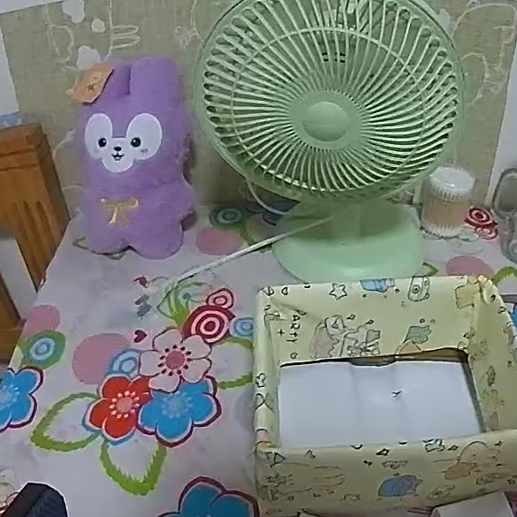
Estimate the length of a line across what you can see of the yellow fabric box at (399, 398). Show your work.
Physical size ~ 17.5 cm
Endpoints: (393, 280), (405, 506)
Apparent size = sqrt((405 - 393)**2 + (506 - 280)**2) = 226 px
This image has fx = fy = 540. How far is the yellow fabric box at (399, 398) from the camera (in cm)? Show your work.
Distance = focal length * physical size / apparent size = 540 * 17.5 / 226 = 41.8 cm
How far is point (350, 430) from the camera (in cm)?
43.6
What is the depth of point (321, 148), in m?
0.406
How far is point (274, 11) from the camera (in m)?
0.337
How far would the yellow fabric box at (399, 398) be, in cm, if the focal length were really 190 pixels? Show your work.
Distance = focal length * physical size / apparent size = 190 * 17.5 / 226 = 14.7 cm
